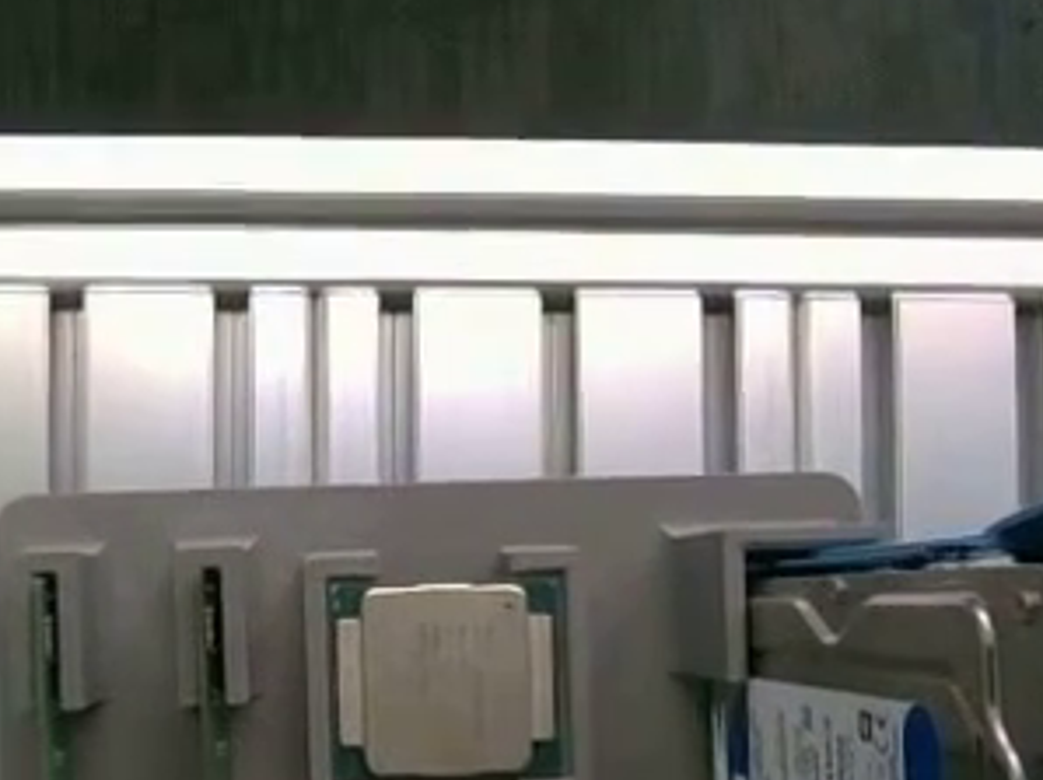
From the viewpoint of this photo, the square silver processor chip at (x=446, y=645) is 0.313 m away.
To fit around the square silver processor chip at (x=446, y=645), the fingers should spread 0.037 m.
